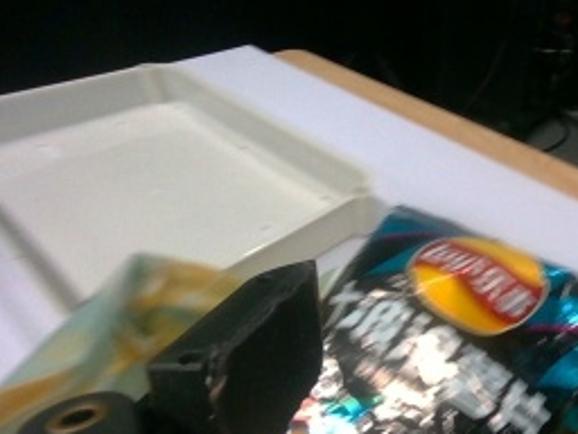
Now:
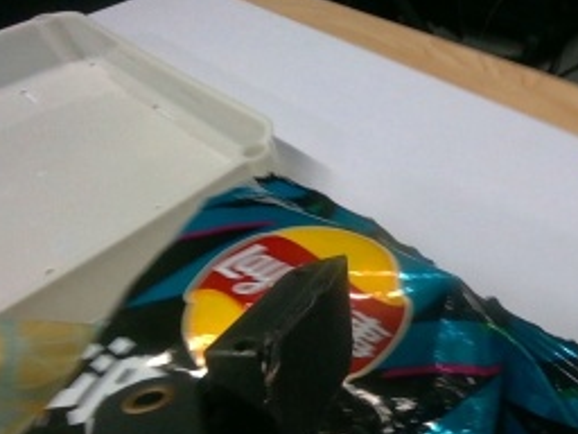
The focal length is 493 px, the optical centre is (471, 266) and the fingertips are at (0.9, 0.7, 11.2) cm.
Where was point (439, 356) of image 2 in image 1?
[562, 316]
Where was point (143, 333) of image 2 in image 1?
[387, 287]
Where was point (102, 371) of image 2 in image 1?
[369, 308]
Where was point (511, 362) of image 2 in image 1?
out of view
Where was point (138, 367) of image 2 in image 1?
[391, 306]
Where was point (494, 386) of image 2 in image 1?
out of view
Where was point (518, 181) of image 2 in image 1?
[549, 233]
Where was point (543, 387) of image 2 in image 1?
out of view
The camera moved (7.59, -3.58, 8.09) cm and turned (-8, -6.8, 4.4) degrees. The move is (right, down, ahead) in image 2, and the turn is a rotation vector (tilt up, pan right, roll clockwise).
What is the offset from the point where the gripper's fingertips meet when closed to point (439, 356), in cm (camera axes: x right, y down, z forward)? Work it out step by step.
Same point in image 1: (562, 316)
Lens distortion: small
With the camera's turn undone = (562, 316) rotated by (8, 6.8, -4.4) degrees = (625, 238)
Disparity in x = 625 - 439 = 186 px
Pixels from centre = 625 - 471 = 154 px
Depth = (focal length * move right - pixels from centre * move ahead) / disparity = (493 * 7.59 - 154 * 8.09) / 186 = (3741.87 - 1245.86) / 186 = 2496.01 / 186 = 13.4 cm
Right of the camera = (x - centre x) * depth / focal length = (439 - 471) * 13.4 / 493 = -0.9 cm
Down from the camera = (y - centre y) * depth / focal length = (356 - 266) * 13.4 / 493 = 2.4 cm
Offset = (right, down, depth) - fingertips = (-0.9, 2.4, 13.4) - (0.9, 0.7, 11.2) = (-1.8, 1.7, 2.2) cm
Is that point where the fingertips would close? no
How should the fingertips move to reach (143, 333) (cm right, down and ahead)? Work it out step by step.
Same point in image 1: (387, 287)
Lens distortion: small
With the camera's turn undone = (387, 287) rotated by (8, 6.8, -4.4) degrees = (445, 222)
Disparity in x = 445 - 143 = 302 px
Pixels from centre = 445 - 471 = -26 px
Depth = (focal length * move right - pixels from centre * move ahead) / disparity = (493 * 7.59 - (-26) * 8.09) / 302 = (3741.87 - (-210.34)) / 302 = 3952.21 / 302 = 13.1 cm
Right of the camera = (x - centre x) * depth / focal length = (143 - 471) * 13.1 / 493 = -8.7 cm
Down from the camera = (y - centre y) * depth / focal length = (333 - 266) * 13.1 / 493 = 1.8 cm
Offset = (right, down, depth) - fingertips = (-8.7, 1.8, 13.1) - (0.9, 0.7, 11.2) = (-9.6, 1.1, 1.9) cm
Is that point where the fingertips would close? no
